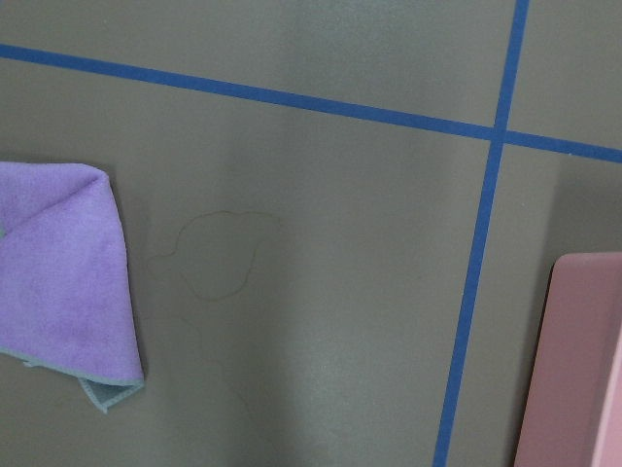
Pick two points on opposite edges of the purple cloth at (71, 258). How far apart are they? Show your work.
Actual size ≈ 15.3 cm
Edge pixels: (71, 163), (71, 374)
Apparent size = 374 - 163 = 211 px
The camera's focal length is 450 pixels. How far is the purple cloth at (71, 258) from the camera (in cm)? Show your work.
Distance from the camera = focal length · actual size / apparent size = 450 · 15.3 / 211 = 32.6 cm
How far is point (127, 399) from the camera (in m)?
0.35
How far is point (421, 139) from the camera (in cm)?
34.3
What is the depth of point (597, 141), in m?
0.34
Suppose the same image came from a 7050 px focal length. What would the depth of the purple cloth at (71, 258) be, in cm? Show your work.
Distance from the camera = focal length · actual size / apparent size = 7050 · 15.3 / 211 = 511.2 cm
